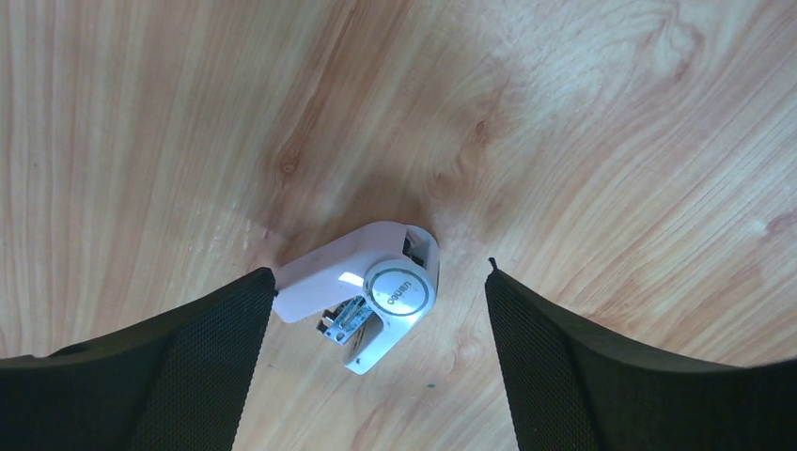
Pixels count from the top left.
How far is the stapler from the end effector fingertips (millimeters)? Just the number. 9
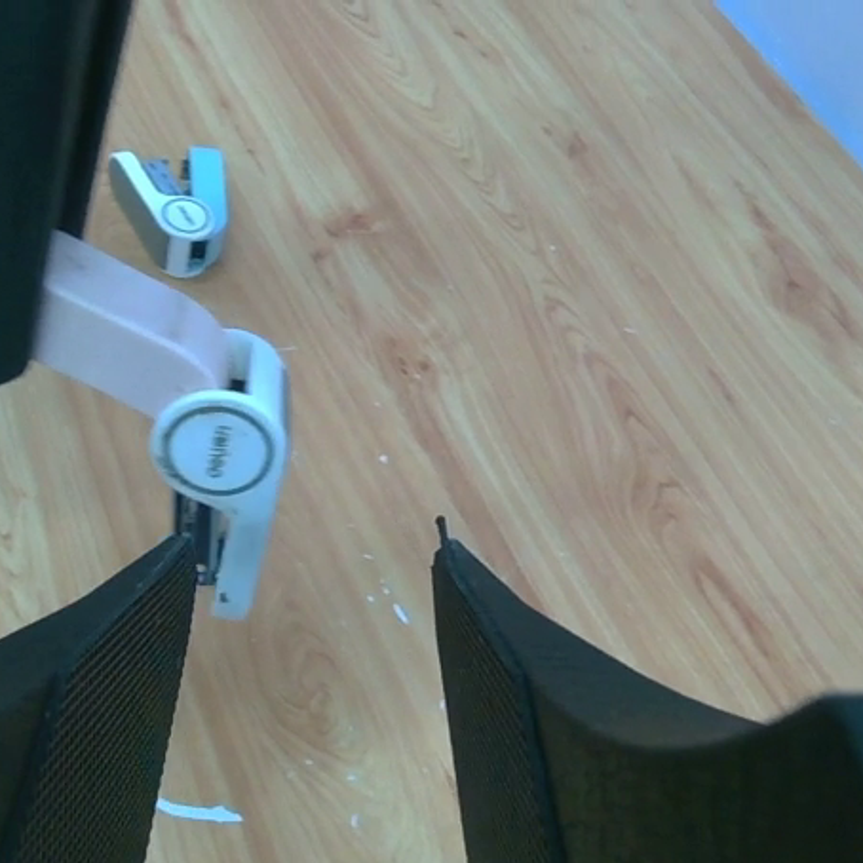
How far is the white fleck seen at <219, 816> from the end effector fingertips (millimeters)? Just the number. 164
